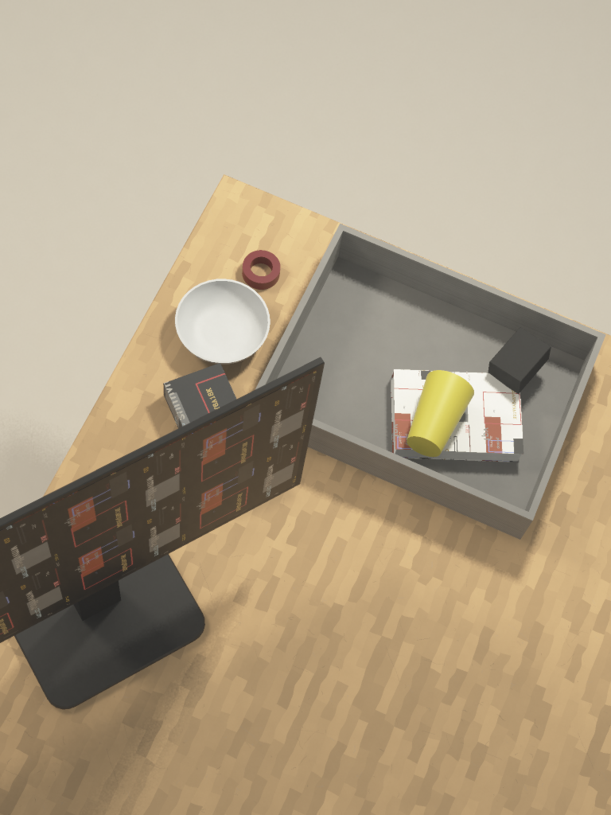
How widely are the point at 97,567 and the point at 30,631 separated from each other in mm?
223

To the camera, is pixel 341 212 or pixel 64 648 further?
pixel 341 212

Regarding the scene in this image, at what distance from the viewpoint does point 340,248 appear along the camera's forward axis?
79.80 inches

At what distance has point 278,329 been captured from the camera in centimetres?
199.5

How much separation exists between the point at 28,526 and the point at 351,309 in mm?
754

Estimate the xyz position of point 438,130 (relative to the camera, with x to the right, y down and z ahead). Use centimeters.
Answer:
(29.7, -61.8, 315.3)

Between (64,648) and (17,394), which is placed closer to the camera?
(64,648)

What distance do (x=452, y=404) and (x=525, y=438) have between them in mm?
150

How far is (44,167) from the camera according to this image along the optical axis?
119.42 inches

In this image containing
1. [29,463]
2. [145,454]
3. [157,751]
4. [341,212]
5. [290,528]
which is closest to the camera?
[145,454]

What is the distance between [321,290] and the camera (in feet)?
6.64

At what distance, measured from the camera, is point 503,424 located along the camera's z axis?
6.312 feet

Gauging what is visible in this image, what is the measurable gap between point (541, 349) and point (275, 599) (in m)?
0.50

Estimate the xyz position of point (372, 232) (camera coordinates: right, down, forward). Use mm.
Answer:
(144, -376, 3030)

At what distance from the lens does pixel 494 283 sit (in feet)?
9.85

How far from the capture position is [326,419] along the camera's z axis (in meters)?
1.94

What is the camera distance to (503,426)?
6.309 feet
